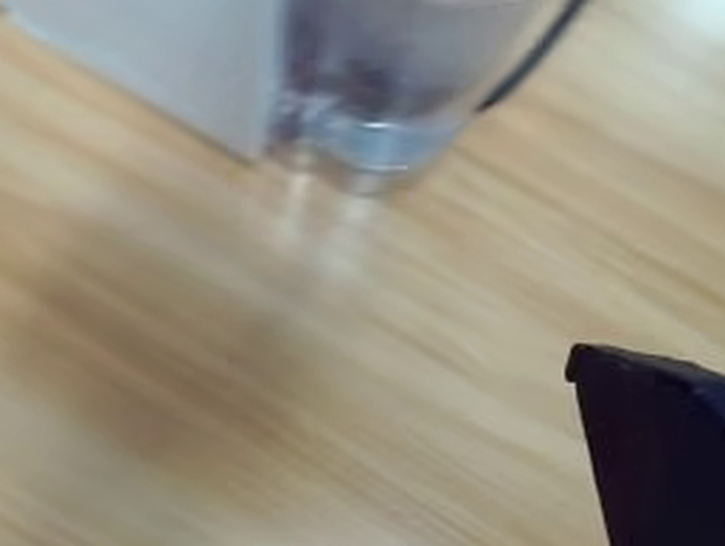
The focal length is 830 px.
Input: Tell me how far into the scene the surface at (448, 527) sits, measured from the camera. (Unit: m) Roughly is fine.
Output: 0.33 meters
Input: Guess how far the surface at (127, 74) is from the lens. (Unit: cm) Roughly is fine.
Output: 35 centimeters
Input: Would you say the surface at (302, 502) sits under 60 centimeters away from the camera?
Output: yes
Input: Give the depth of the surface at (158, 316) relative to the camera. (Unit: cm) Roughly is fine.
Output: 34 centimeters
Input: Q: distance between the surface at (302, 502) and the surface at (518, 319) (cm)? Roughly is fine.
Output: 12 centimeters
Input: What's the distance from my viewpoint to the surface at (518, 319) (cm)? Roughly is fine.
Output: 36 centimeters
